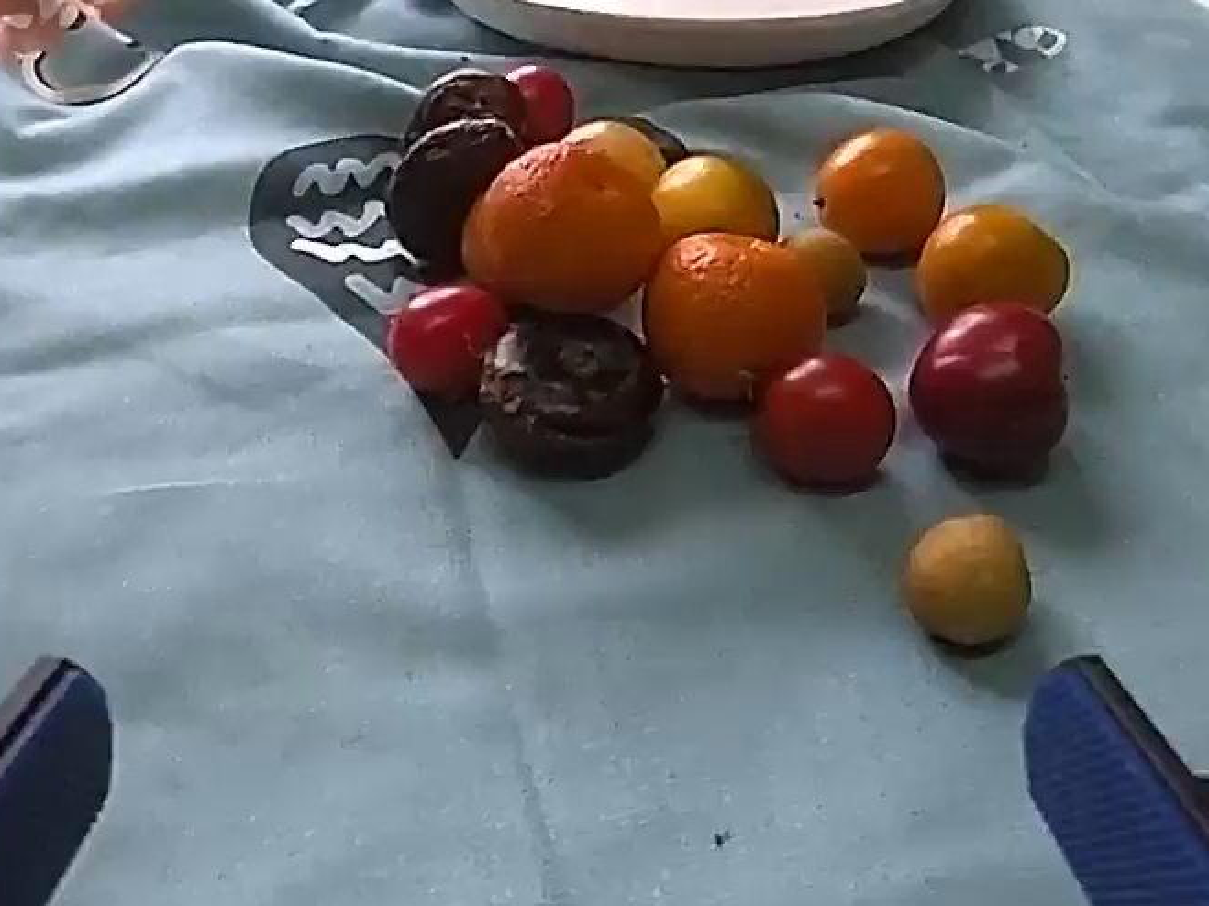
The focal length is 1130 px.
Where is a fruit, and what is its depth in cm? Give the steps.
Position in the image: (714, 299)
Edge pixels: (642, 311), (826, 331)
Size in pixels = sqrt((826 - 642)**2 + (331 - 311)**2) = 185 px
Real size ~ 4.5 cm
Depth = focal length * real size / size in pixels = 1130 * 4.5 / 185 = 27.5 cm
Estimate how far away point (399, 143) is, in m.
0.392
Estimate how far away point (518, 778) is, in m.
0.201
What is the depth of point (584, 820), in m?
0.191
